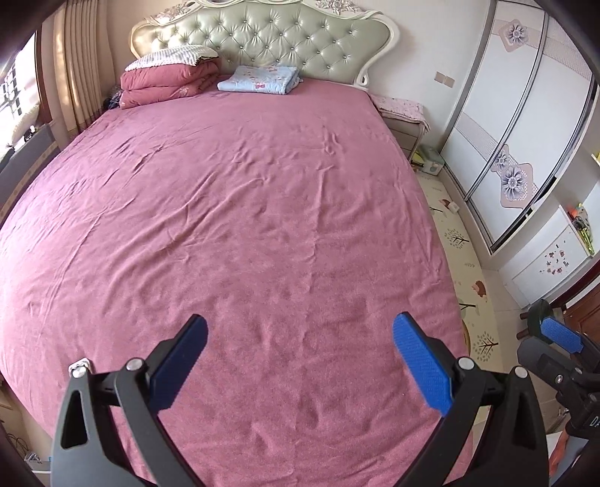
[request] distance from camera to point <267, 324>?
a. 2.1in
b. 4.1in
c. 15.2in
d. 7.8in
[reply] c
[request] Identify the one closer to the camera: point <319, 403> or point <452, 301>.
a. point <452, 301>
b. point <319, 403>
[reply] b
[request] Determine the additional camera distance of point <263, 100> over point <385, 239>.
a. 29.8in
b. 19.6in
c. 45.3in
[reply] b
